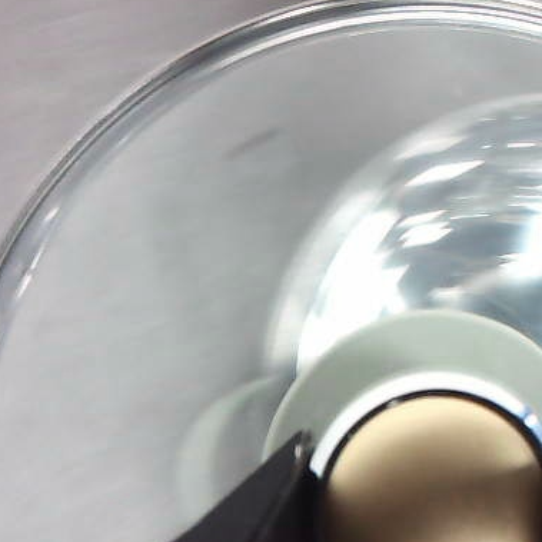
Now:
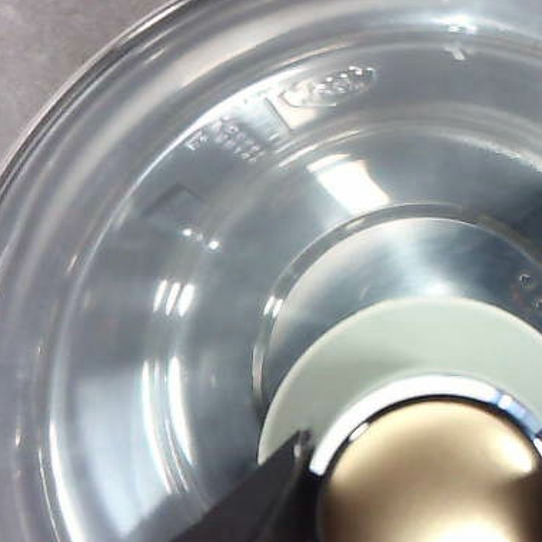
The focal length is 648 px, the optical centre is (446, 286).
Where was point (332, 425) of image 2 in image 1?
moved
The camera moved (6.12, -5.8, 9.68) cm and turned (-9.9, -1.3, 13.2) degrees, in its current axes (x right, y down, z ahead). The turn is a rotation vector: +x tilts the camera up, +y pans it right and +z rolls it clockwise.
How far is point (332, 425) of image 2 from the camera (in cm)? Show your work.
In image 1: it moved, so can't triangulate
Depth ≈ 11.0 cm
